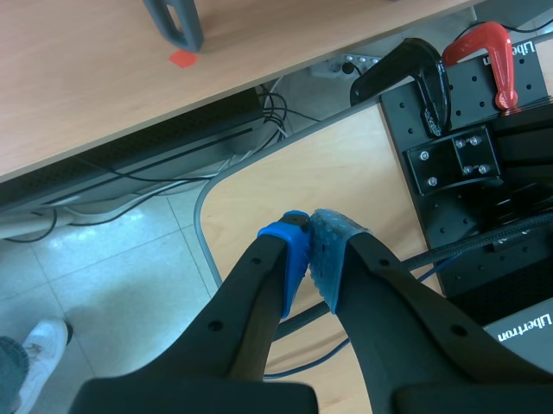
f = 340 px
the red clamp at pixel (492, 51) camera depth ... 368 millimeters
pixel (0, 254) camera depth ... 1030 millimeters
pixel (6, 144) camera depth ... 359 millimeters
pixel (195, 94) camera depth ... 372 millimeters
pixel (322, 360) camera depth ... 388 millimeters
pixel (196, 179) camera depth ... 1039 millimeters
